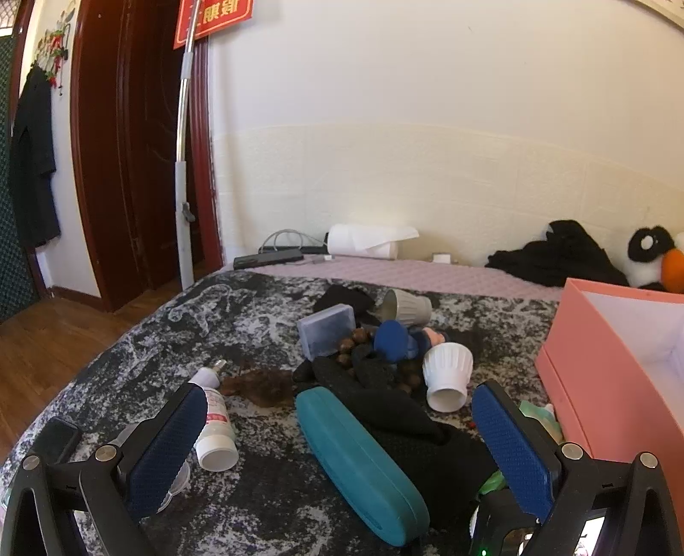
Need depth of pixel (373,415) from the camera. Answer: I'd say 0.240m.
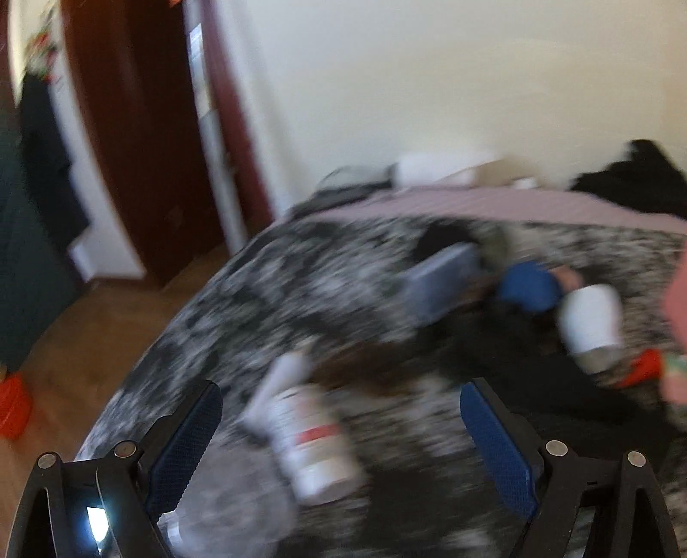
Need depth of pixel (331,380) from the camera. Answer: I'd say 0.237m.
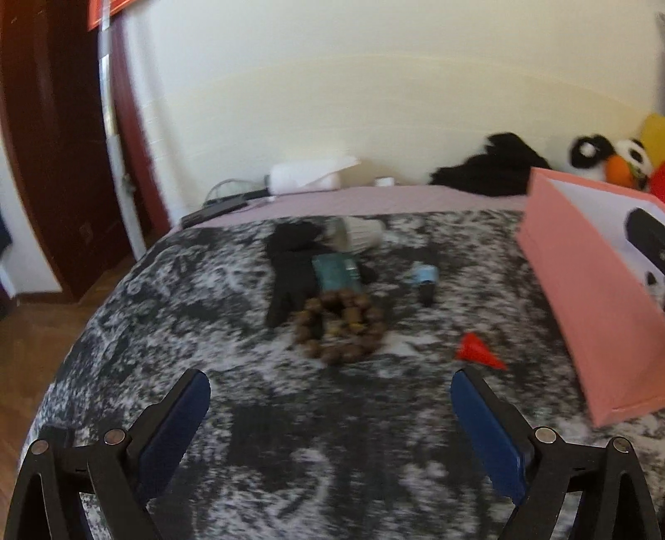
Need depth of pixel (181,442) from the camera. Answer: I'd say 0.076m.
